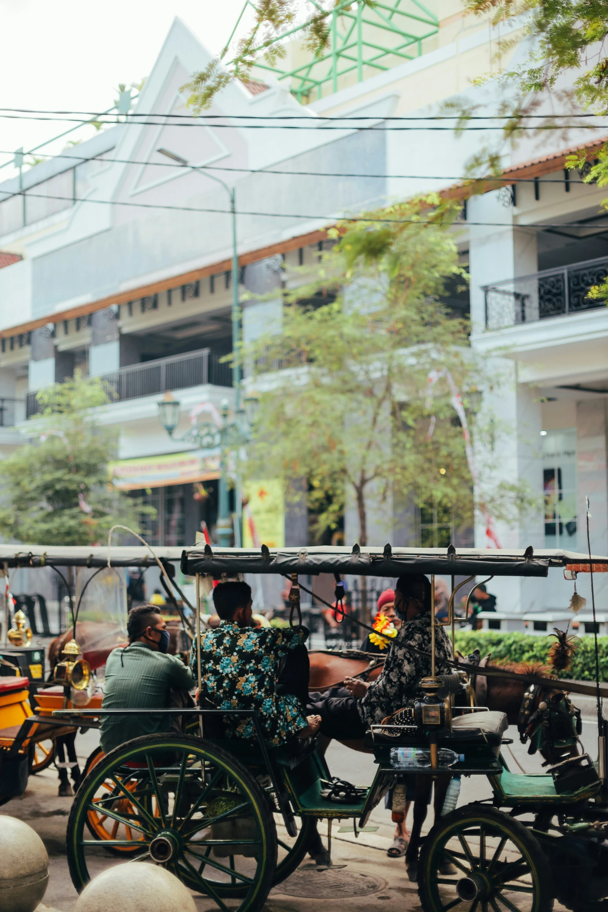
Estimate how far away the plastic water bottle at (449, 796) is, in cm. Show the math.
Endpoints: (455, 776), (445, 815)
Real size ≈ 27.8 cm
Size in pixels = √((455 − 445)² + (815 − 776)²) = 40 px
Focal length ≈ 910 px
Distance from the camera = focal length × real size ÷ size in pixels = 910 × 27.8 ÷ 40 = 632.5 cm
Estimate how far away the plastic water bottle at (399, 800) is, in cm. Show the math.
Endpoints: (399, 782), (398, 823)
Real size ≈ 26.1 cm
Size in pixels = √((399 − 398)² + (823 − 782)²) = 41 px
Distance from the camera = focal length × real size ÷ size in pixels = 910 × 26.1 ÷ 41 = 579.3 cm
